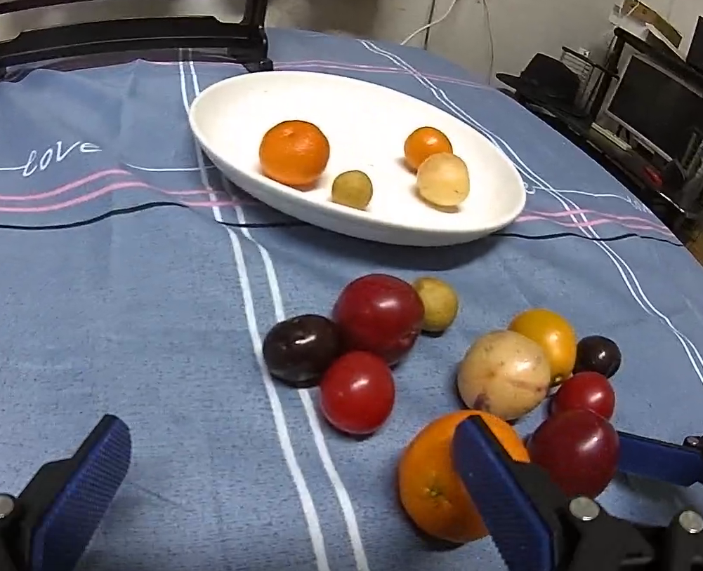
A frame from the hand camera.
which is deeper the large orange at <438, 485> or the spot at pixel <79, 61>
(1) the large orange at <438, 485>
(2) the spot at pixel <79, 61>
(2) the spot at pixel <79, 61>
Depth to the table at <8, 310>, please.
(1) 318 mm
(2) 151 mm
(2) 151 mm
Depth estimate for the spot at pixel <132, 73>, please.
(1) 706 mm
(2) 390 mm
(2) 390 mm
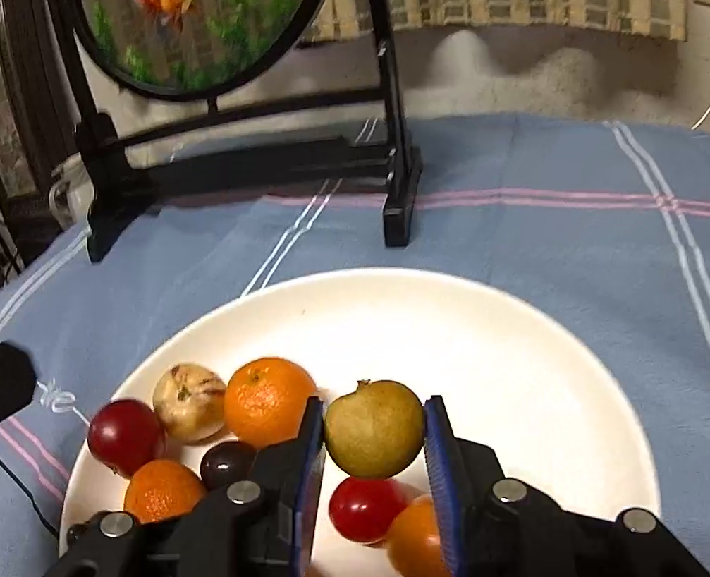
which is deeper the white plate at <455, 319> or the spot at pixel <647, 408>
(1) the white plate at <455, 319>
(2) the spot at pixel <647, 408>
(1) the white plate at <455, 319>
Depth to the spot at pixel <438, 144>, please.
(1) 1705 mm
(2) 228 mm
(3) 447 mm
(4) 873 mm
(3) 447 mm
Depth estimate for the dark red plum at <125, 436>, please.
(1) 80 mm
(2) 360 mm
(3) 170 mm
(3) 170 mm
